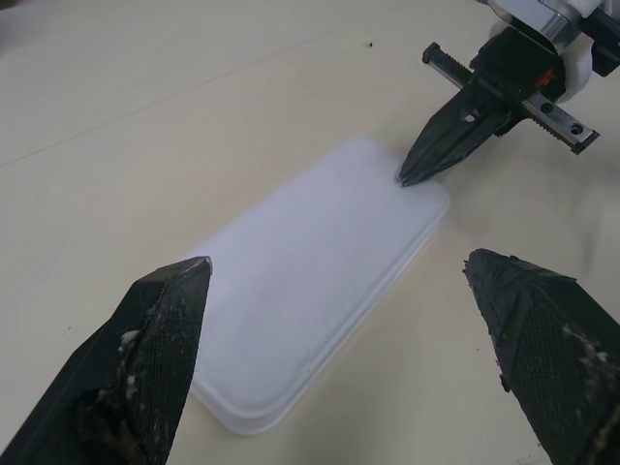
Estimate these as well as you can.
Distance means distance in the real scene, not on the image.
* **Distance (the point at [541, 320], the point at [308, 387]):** 5.5 inches
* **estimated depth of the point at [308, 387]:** 7.5 inches
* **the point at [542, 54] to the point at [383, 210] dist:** 5.1 inches
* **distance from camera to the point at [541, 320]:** 2.8 inches
